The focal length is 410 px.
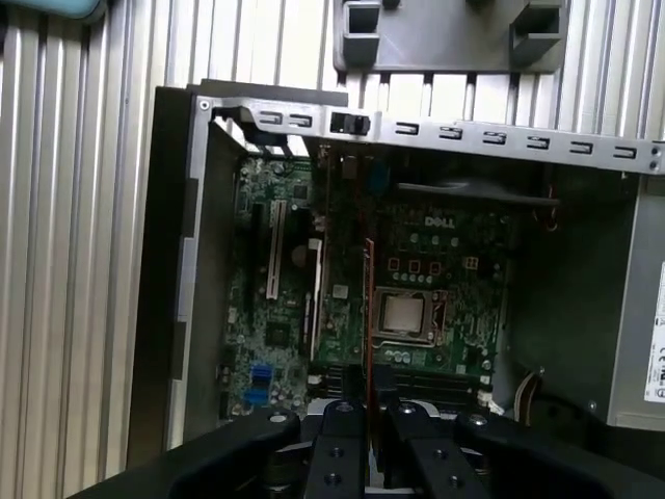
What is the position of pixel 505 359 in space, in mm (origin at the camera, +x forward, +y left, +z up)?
(380, -160, -98)

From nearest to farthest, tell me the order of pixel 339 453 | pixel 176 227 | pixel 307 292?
pixel 339 453, pixel 176 227, pixel 307 292

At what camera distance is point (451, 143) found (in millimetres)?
207

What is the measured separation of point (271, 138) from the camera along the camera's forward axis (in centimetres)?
23.8

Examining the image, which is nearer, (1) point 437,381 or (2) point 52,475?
(1) point 437,381

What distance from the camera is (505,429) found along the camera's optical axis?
4.03 inches

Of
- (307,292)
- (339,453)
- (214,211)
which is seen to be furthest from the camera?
(307,292)

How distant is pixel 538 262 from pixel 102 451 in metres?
0.434

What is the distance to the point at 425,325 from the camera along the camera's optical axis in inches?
14.34

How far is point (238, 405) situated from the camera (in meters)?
0.368

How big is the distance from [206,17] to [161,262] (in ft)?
0.893

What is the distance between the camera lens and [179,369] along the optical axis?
0.220 m

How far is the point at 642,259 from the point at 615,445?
0.226 meters

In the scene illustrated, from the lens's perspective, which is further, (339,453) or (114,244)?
(114,244)

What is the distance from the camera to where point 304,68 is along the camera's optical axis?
372mm

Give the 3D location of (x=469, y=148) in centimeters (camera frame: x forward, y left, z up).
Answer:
(20.7, -6.9, 5.3)

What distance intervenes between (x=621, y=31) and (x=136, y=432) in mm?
494

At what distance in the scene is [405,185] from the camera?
0.731 feet

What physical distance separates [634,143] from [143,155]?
0.372 metres

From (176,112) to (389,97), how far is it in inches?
8.70

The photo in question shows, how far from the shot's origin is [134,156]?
37.8 cm

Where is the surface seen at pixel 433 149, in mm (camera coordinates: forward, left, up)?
(208, -51, 53)

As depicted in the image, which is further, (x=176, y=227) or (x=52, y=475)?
(x=52, y=475)
